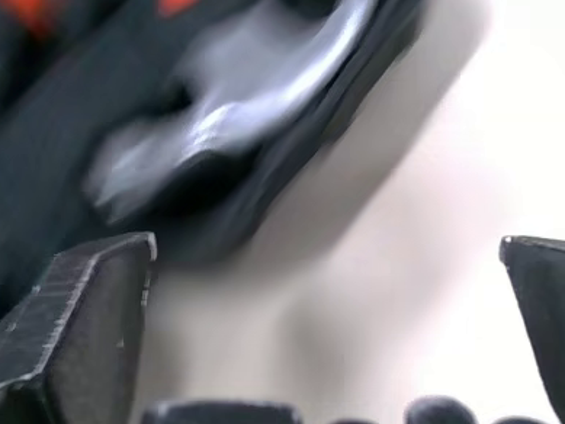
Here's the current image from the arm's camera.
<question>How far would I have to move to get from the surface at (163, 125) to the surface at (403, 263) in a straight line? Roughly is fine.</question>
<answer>7 centimeters</answer>
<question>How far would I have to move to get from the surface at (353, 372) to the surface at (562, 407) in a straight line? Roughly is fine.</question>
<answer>6 centimeters</answer>
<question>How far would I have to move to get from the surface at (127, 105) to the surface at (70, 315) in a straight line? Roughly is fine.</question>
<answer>10 centimeters</answer>
